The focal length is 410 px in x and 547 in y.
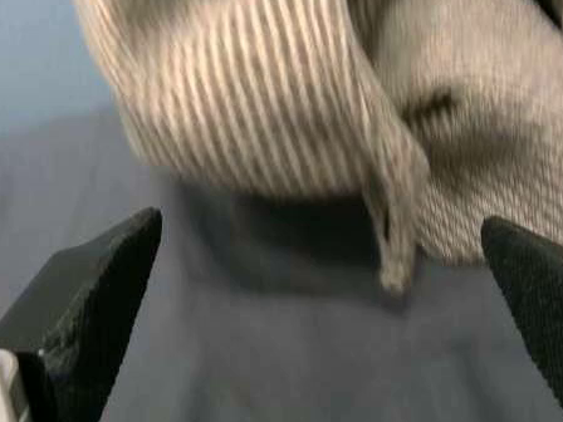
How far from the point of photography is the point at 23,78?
1.691 ft

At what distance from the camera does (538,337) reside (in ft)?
0.32

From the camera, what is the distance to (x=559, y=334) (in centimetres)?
9.1

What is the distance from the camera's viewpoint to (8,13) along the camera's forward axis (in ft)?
1.60

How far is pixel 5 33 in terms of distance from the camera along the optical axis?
19.47 inches

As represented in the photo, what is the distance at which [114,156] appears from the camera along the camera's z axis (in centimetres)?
33.1

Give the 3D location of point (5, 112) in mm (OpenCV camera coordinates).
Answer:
(-354, -94, 525)

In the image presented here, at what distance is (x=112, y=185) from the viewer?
0.30 metres

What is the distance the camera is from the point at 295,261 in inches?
8.49

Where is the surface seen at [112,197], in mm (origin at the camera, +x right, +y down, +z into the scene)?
(-122, -7, 294)

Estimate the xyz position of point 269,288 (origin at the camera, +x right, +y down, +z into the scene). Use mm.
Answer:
(-6, 30, 208)

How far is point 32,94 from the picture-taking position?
0.52 metres
